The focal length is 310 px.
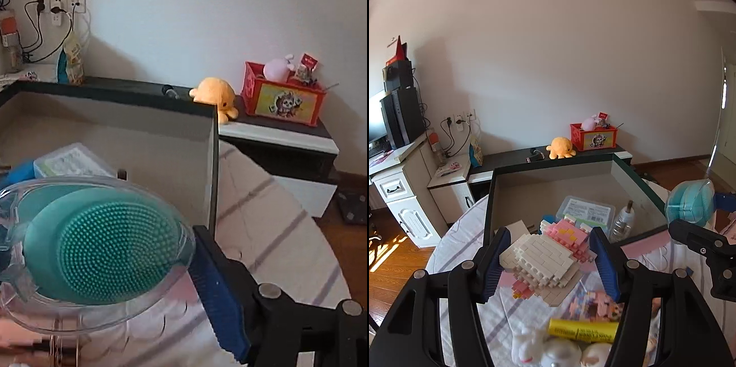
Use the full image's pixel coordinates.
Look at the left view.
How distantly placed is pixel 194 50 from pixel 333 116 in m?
0.792

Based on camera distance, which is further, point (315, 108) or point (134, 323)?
point (315, 108)

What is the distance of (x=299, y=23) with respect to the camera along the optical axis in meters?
1.205

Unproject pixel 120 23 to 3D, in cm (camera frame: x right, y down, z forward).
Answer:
(-24.6, -69.6, 121.8)

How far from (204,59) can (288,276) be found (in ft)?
4.016

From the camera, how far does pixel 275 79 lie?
3.908 feet

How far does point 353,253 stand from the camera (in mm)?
1284

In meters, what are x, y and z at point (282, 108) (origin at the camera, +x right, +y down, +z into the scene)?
(0.420, -0.291, 1.224)

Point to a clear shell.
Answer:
[95,250]

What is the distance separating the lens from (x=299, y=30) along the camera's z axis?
122.2 cm

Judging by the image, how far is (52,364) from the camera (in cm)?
14.9

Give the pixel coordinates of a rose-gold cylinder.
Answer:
(44, 346)

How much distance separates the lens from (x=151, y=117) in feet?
1.313

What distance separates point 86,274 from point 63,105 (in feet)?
1.199

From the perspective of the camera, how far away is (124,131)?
407 millimetres

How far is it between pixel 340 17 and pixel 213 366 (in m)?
1.481

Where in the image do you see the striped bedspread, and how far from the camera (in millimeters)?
(278, 224), 314 millimeters

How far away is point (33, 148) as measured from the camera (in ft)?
1.132

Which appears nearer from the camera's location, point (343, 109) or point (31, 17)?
point (31, 17)

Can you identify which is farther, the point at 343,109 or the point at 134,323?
the point at 343,109
